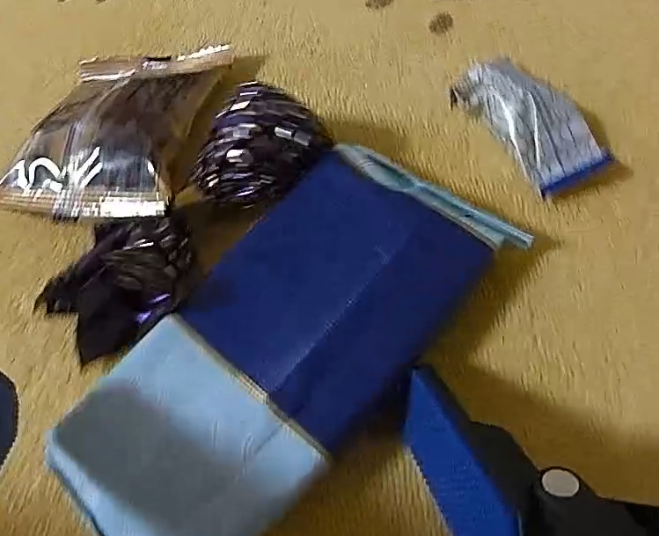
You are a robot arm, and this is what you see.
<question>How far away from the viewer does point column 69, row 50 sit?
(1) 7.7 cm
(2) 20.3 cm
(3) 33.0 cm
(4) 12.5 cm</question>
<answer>2</answer>
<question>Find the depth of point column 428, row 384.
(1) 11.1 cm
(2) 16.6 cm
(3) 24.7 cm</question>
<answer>1</answer>
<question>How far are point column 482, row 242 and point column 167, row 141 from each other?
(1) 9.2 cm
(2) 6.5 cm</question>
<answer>1</answer>
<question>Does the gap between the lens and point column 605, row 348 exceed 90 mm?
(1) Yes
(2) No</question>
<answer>1</answer>
